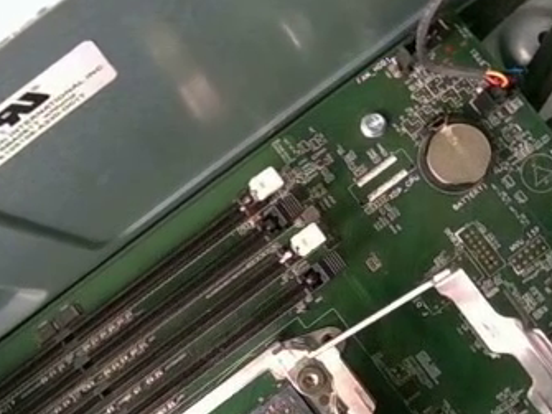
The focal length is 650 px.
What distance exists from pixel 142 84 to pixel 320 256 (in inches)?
3.91

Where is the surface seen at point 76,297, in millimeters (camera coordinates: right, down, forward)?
(-63, 29, 204)

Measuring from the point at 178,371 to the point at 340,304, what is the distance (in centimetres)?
5.4

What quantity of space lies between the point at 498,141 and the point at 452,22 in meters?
0.04

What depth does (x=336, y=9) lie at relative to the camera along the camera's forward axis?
0.513ft

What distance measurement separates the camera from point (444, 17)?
0.21m

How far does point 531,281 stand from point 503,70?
0.07m

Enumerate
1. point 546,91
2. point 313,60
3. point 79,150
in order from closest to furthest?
point 79,150 → point 313,60 → point 546,91

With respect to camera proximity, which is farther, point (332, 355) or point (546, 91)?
point (546, 91)

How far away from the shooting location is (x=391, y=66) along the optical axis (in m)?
0.21

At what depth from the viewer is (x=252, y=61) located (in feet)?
0.49

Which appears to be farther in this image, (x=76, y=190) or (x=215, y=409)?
(x=215, y=409)

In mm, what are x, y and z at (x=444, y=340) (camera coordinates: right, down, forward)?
(52, 42, 201)

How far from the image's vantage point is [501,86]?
193 millimetres

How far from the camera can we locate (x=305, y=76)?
0.614 feet

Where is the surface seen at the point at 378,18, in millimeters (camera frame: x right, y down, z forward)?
(28, -52, 185)

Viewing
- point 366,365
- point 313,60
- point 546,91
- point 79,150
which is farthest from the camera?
point 546,91

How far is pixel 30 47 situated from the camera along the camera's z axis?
0.09 metres

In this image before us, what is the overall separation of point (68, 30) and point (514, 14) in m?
0.19

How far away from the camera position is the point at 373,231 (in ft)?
0.68

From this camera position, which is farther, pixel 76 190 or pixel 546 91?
pixel 546 91

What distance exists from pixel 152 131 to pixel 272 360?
0.09 m

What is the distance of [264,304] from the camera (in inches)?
7.92
